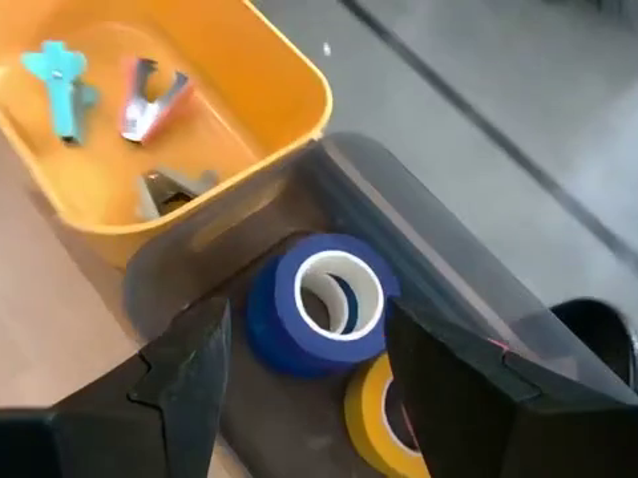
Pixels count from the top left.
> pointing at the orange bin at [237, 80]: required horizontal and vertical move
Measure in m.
Left 0.034 m, up 0.054 m.
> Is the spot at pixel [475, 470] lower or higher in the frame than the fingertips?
Lower.
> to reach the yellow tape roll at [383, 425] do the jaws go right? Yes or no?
Yes.
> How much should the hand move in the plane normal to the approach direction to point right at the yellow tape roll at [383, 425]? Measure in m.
Right 0.039 m, down 0.094 m.
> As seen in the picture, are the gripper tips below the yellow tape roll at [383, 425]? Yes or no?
No.
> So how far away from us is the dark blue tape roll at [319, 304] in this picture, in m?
About 0.247 m.
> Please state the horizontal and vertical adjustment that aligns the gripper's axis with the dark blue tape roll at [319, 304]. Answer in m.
Right 0.015 m, down 0.067 m.
